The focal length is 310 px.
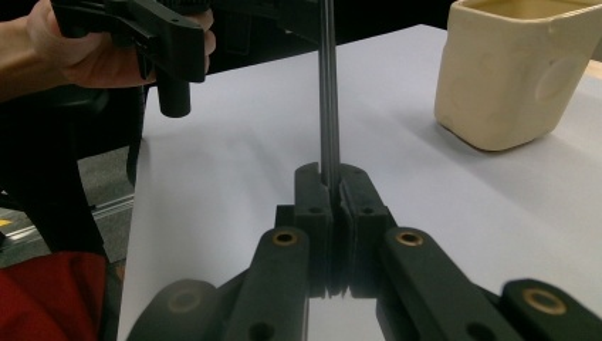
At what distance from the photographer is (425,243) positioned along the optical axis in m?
0.069

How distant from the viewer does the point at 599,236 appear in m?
0.193

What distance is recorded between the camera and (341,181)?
0.099 metres

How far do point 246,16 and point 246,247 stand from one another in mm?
159

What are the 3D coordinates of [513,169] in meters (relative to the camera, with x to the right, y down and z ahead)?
(0.172, 0.000, 0.247)

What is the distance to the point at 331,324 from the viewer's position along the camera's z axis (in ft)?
0.561

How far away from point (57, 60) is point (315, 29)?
18.7cm

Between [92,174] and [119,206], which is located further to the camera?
[92,174]

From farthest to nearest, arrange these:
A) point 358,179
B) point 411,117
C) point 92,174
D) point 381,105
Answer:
point 92,174 > point 381,105 > point 411,117 > point 358,179

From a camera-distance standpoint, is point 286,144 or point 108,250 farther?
point 108,250

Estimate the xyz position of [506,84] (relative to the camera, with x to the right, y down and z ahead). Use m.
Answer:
(0.149, -0.062, 0.221)

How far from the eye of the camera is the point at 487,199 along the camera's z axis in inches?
8.92

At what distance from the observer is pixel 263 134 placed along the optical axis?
1.097ft

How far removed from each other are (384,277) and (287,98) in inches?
13.47

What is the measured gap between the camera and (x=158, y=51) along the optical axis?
0.128 m

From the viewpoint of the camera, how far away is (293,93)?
0.407 m

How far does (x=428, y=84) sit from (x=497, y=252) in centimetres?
24.6
